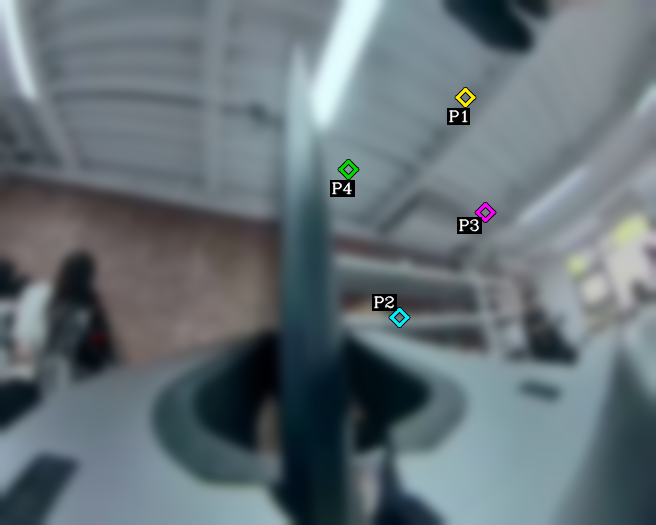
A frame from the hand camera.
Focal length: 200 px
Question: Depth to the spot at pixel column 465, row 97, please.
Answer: 1.27 meters.

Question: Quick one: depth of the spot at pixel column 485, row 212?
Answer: 2.73 meters.

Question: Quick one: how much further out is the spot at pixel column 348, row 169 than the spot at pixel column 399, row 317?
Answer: 0.52 meters.

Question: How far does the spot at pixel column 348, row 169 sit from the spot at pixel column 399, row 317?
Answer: 1.51 meters.

